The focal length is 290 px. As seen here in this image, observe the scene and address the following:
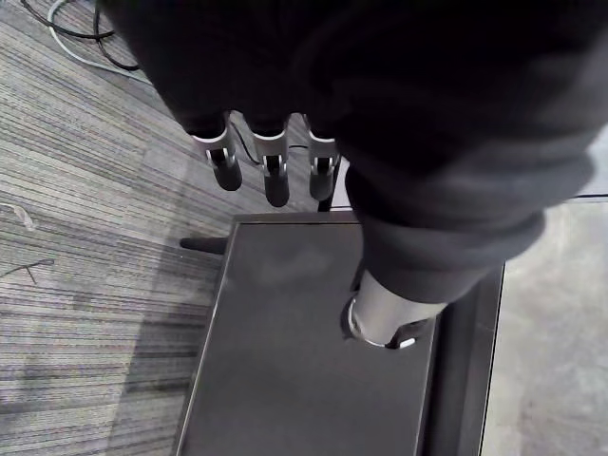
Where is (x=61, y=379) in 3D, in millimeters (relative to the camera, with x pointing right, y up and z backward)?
(-380, -215, -427)

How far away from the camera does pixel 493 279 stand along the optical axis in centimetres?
22.5

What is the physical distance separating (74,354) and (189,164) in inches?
14.61

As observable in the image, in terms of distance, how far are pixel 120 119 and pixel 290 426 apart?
526 millimetres

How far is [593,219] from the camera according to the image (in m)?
0.20

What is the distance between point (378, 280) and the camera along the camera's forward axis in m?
0.09

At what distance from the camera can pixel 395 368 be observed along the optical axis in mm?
255

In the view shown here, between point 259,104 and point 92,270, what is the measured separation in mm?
510

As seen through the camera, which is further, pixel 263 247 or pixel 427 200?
pixel 263 247

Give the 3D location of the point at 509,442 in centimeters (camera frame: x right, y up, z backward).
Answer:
(13.7, -14.2, -19.6)

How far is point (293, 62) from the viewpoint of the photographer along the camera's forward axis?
6.1 cm

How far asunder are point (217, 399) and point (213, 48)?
43.6cm

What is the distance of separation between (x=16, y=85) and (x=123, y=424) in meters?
0.55

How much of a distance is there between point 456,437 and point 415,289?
0.684ft

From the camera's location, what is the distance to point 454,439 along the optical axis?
0.22m

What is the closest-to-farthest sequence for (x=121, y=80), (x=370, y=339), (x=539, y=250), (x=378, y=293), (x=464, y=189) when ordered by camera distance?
(x=464, y=189) → (x=378, y=293) → (x=370, y=339) → (x=539, y=250) → (x=121, y=80)

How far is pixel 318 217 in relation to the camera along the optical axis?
35.4 cm

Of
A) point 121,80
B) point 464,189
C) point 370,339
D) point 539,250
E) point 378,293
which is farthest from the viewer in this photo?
point 121,80

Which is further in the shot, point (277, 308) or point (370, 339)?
point (277, 308)

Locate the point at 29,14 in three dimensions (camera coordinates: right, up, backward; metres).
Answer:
(-0.400, 0.315, -0.386)

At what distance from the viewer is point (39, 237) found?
40.4 cm

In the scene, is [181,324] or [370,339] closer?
[370,339]

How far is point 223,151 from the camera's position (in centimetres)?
13.9
